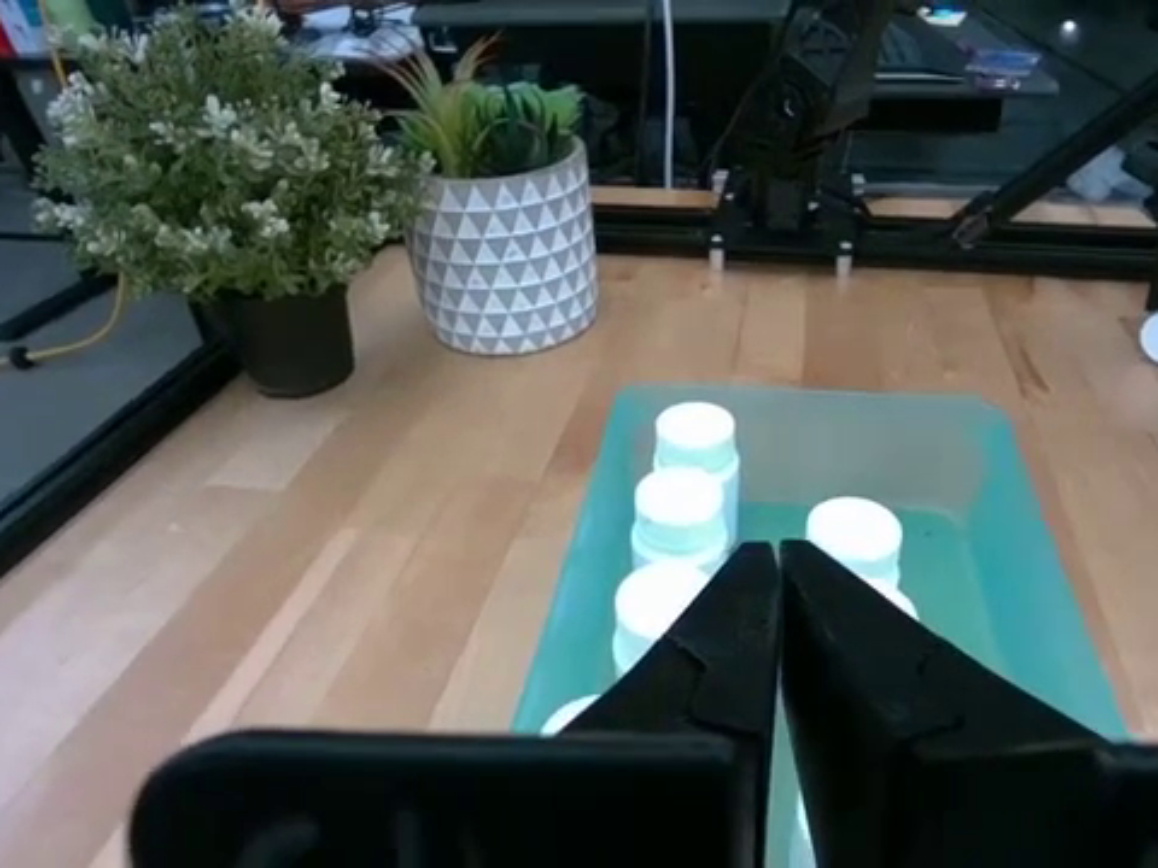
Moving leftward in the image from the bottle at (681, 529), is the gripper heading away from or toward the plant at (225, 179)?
toward
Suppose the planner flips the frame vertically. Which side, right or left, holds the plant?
left
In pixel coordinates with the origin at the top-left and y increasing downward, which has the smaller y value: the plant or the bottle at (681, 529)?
the plant
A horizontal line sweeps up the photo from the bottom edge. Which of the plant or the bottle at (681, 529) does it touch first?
the bottle
